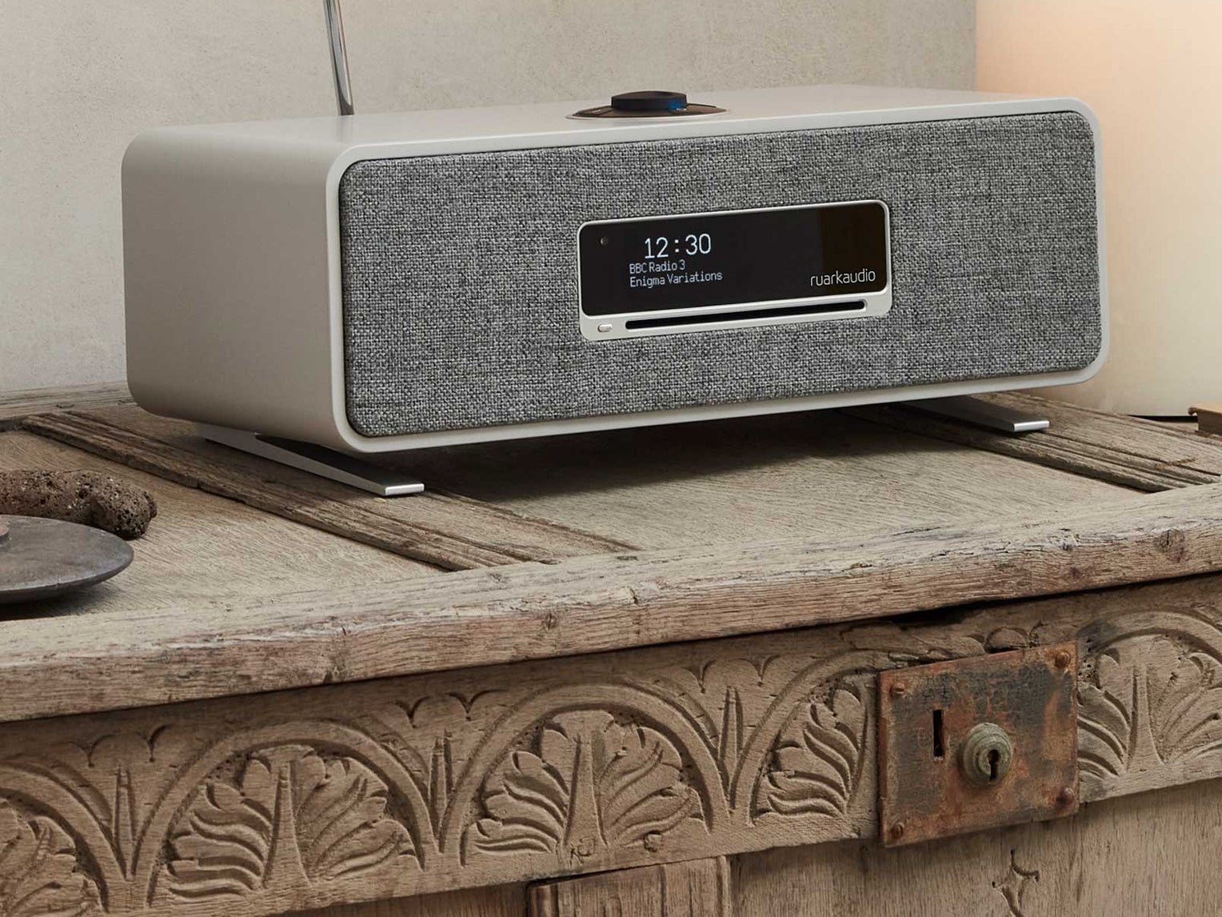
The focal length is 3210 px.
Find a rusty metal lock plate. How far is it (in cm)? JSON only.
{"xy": [947, 727], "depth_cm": 139.6}
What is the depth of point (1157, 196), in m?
1.674
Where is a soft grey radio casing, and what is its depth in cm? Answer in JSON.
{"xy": [489, 266], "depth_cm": 147.6}
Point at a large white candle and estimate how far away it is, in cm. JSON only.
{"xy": [1202, 154], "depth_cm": 167.1}
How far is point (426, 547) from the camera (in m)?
1.402
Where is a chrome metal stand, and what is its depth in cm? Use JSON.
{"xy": [317, 461], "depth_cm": 154.5}
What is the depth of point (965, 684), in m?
1.400
